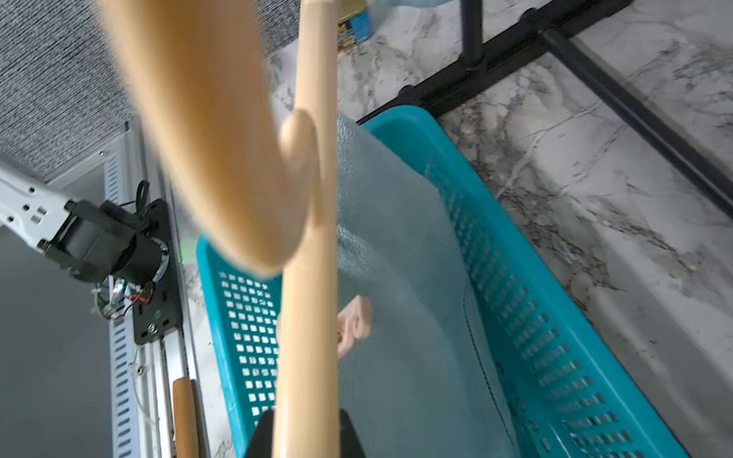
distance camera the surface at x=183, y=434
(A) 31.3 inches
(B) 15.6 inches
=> B
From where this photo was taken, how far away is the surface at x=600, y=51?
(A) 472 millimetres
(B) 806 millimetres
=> A
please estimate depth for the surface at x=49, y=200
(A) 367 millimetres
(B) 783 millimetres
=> A
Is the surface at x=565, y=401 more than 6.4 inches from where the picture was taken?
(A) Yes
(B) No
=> A
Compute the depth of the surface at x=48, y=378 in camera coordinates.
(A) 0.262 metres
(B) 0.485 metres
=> B
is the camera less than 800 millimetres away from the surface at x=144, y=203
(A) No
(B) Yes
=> B
